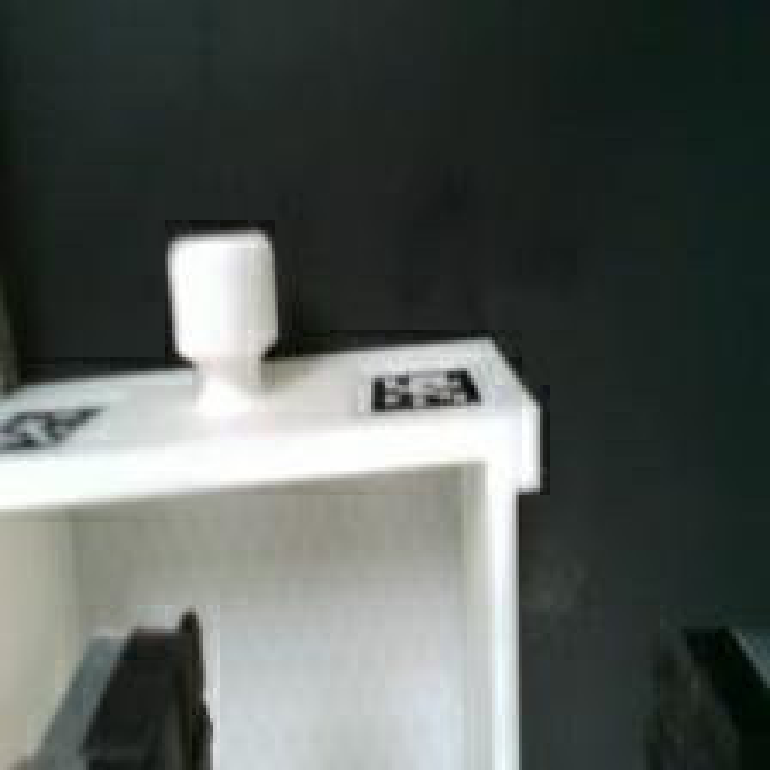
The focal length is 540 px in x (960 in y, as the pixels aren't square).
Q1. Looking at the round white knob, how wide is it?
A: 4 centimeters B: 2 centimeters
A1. B

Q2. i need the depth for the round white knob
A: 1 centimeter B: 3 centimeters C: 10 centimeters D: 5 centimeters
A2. C

